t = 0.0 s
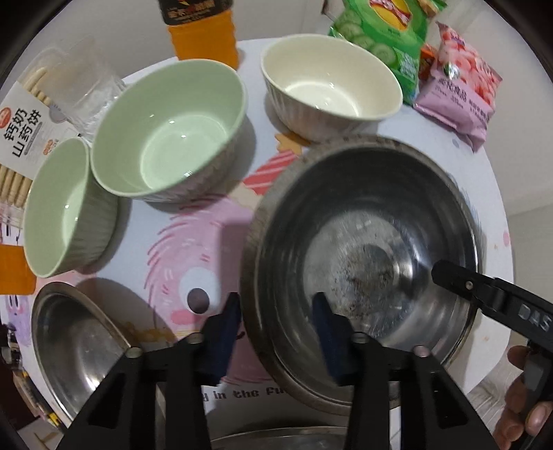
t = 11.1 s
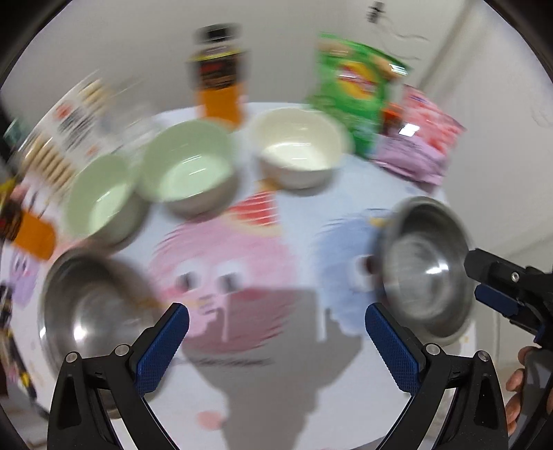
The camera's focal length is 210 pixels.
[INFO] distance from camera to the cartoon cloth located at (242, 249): 9.1 in.
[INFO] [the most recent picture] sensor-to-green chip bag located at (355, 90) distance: 8.7 in.
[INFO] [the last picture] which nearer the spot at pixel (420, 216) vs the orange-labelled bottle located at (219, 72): The orange-labelled bottle located at (219, 72).
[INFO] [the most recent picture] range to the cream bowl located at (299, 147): 11.2 in.
